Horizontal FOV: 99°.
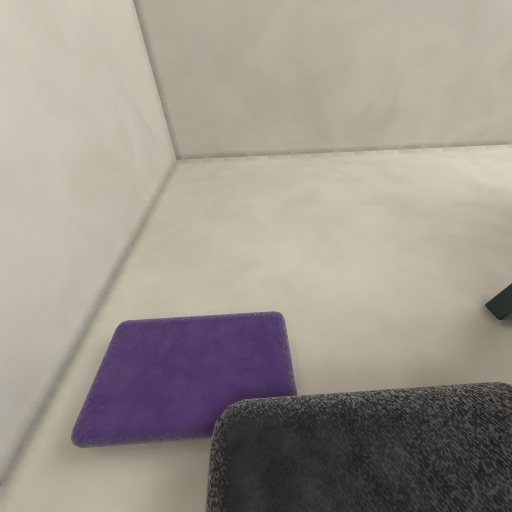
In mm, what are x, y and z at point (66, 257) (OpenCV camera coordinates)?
(-557, 4, 641)

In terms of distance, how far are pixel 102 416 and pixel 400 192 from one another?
157.6 cm

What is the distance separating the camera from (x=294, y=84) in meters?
1.423

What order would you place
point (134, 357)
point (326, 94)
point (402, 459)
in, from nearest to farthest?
point (402, 459)
point (134, 357)
point (326, 94)

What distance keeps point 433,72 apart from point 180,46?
160.2 cm

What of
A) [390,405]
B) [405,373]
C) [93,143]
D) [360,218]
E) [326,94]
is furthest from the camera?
[326,94]

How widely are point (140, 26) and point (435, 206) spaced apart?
1881mm

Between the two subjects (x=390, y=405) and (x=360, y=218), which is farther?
(x=360, y=218)

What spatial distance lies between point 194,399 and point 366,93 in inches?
76.58

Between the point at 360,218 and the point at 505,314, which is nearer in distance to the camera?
the point at 505,314

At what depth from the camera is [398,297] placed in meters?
0.753

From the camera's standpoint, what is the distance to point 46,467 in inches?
18.43

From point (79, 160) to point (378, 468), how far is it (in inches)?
41.48

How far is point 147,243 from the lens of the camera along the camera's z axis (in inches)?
39.04

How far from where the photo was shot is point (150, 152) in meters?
1.248

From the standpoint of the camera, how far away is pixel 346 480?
309mm

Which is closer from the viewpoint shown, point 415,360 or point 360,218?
point 415,360

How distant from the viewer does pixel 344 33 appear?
50.00 inches

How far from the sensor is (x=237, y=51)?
129.8 cm

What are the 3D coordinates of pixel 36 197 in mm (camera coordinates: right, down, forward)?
(-564, -150, 560)

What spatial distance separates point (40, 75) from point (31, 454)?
0.939 m

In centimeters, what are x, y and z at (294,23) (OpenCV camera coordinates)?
(21.7, -131.3, 123.1)

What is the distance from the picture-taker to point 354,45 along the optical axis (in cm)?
130.8
